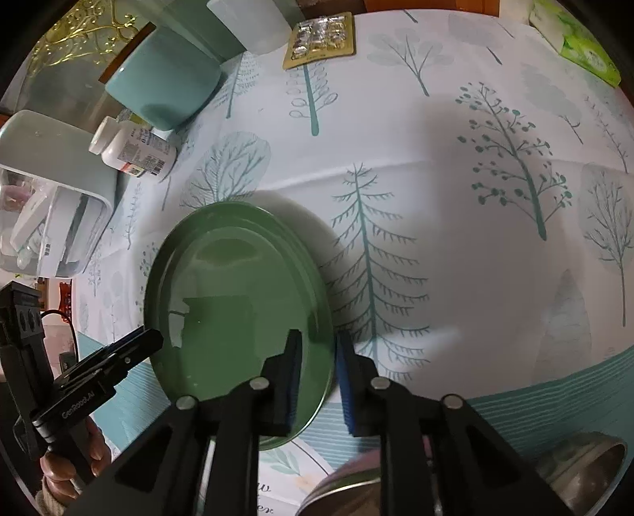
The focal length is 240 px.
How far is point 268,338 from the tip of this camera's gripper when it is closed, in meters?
0.037

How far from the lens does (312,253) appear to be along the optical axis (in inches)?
5.83

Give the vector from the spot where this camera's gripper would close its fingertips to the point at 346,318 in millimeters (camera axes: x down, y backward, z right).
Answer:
(-11, -8, 15)

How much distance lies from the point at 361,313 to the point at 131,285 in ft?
0.848

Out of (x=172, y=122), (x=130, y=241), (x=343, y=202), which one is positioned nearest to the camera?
(x=343, y=202)

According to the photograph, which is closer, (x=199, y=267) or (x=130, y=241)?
(x=199, y=267)

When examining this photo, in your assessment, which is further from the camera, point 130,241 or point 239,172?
point 130,241

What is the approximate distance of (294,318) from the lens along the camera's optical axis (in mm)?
141

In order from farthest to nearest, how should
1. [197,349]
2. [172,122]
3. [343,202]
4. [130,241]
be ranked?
[130,241] > [172,122] > [197,349] > [343,202]

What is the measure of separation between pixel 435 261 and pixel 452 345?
0.157ft

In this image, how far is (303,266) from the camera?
139 millimetres

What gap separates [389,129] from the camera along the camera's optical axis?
138 mm

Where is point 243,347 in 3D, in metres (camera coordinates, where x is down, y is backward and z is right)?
(0.050, -0.152, -0.050)

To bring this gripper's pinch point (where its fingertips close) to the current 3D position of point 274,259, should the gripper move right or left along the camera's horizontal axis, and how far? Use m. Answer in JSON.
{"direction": "left", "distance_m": 0.028}

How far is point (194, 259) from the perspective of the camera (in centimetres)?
17.3

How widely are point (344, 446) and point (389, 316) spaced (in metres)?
0.092

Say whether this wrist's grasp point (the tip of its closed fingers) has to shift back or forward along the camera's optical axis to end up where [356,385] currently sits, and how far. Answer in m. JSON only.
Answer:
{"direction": "back", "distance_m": 0.049}

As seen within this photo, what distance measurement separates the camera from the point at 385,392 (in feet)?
0.240

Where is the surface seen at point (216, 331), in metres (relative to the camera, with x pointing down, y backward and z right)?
(0.042, -0.162, -0.074)

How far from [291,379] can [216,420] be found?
0.033m

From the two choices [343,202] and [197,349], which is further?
[197,349]

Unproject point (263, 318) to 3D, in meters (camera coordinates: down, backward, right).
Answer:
(0.029, -0.148, -0.034)

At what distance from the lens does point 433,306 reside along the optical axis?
0.397 ft

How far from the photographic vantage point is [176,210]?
0.201m

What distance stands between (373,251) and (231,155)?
0.482ft

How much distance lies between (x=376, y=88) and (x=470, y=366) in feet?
0.662

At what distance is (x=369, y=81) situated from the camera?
146 millimetres
